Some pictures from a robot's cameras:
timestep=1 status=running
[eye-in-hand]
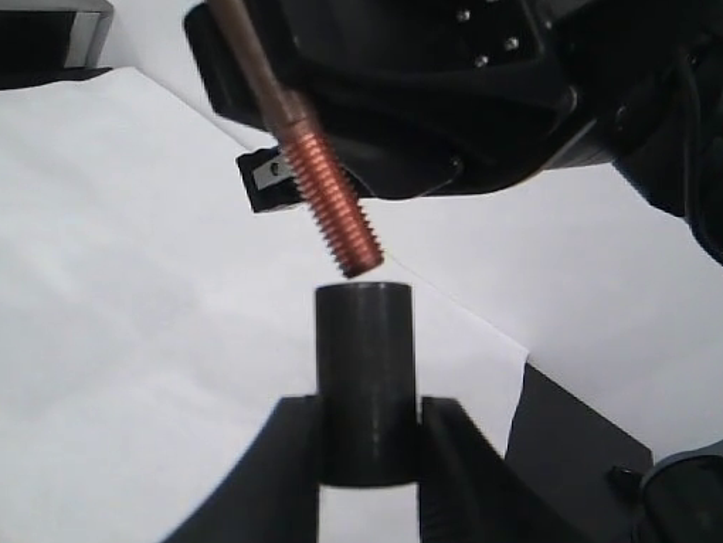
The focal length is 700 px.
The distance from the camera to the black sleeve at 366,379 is 4.7 in.
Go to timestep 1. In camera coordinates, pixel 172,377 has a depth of 20.0 in.
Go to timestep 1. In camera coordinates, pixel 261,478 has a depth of 3.5 in.
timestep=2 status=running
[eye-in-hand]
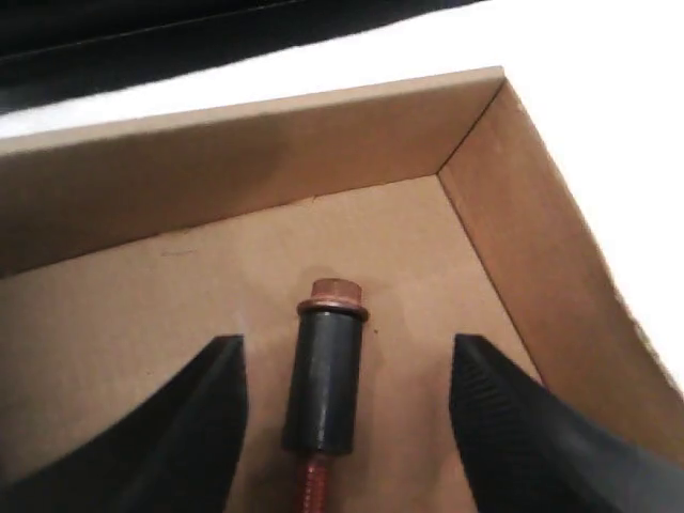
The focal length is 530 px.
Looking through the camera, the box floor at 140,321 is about 6.2 in away.
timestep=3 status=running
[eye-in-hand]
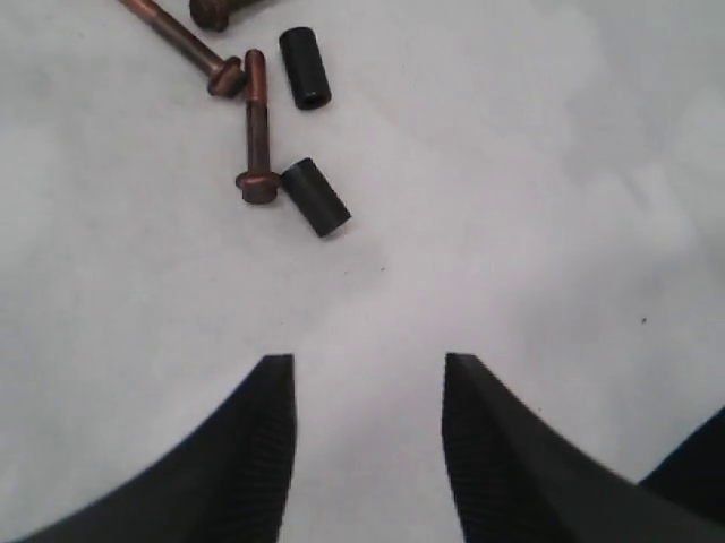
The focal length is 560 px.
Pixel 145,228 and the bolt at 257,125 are 2.7 in apart.
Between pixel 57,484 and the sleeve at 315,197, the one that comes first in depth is pixel 57,484.
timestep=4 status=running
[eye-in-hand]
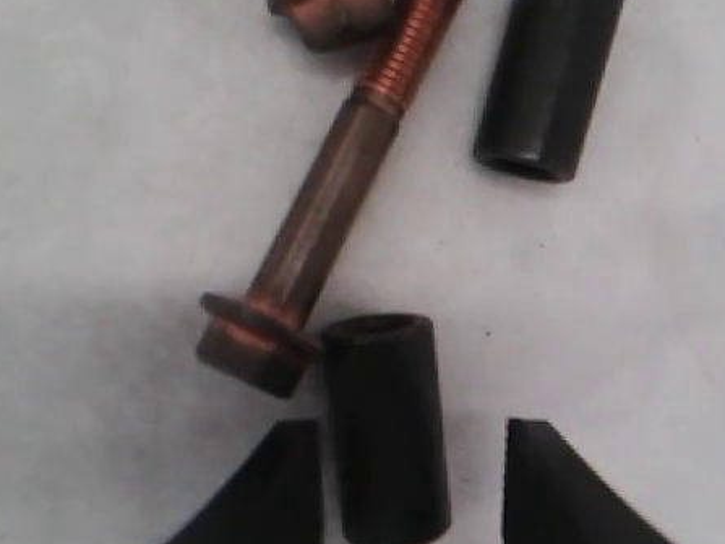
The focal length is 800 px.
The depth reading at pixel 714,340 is 6.9 in.
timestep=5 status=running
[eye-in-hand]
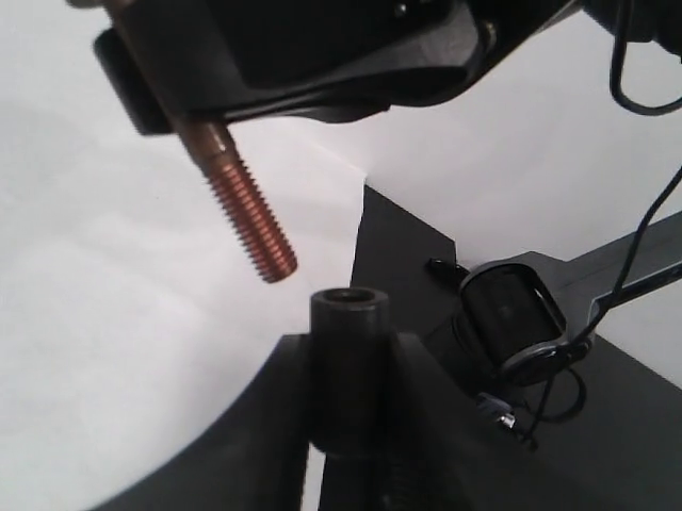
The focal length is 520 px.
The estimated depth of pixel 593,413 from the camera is 26.8 in.
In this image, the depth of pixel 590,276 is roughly 16.2 in.
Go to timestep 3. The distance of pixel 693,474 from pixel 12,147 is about 14.5 in.
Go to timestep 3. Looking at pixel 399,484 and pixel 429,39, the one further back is pixel 429,39.
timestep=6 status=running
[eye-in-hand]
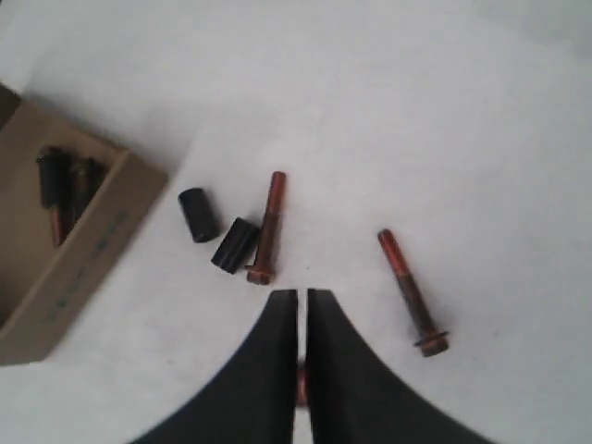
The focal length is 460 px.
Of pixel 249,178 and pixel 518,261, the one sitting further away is pixel 249,178.
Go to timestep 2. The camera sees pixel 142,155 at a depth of 5.2 in.
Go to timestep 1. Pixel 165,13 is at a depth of 32.3 in.
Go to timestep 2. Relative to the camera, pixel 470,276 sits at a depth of 7.7 in.
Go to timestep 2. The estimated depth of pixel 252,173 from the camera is 6.2 in.
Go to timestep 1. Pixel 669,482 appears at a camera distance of 18.0 in.
